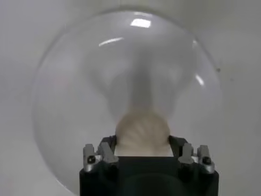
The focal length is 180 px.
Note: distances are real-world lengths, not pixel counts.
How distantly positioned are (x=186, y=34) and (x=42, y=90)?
0.23 m

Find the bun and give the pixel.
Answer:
(143, 130)

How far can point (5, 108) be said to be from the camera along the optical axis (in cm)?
25.9

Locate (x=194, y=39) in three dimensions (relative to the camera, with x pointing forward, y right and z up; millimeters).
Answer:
(278, 102, 93)

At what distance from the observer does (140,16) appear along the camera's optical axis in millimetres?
266

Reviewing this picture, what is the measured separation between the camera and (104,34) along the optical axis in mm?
264

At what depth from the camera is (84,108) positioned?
0.882 ft

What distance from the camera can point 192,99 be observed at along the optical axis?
287mm

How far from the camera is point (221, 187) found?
299 millimetres

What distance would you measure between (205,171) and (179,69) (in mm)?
176

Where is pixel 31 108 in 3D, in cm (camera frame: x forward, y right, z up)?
(25.9, -14.4, -1.6)

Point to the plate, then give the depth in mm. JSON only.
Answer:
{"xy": [69, 106], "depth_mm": 265}

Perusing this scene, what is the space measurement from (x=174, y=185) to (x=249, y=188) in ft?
0.90

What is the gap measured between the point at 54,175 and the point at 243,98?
336mm

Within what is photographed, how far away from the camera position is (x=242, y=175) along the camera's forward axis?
0.30 metres

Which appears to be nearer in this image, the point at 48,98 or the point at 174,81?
the point at 48,98

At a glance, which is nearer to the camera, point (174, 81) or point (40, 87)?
point (40, 87)

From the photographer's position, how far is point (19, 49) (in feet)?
0.85
